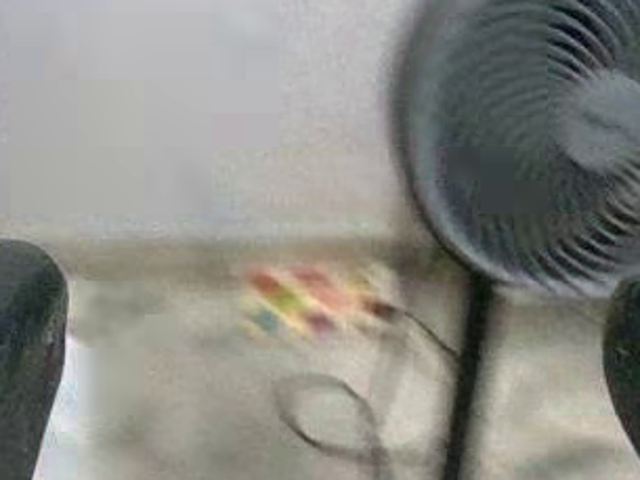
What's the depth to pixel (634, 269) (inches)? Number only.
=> 23.5
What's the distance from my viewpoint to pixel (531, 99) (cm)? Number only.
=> 55.0
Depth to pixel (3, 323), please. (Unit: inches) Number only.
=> 3.0
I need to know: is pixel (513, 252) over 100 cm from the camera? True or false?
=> False
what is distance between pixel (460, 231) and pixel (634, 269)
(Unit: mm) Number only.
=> 128
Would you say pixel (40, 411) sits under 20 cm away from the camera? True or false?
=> True
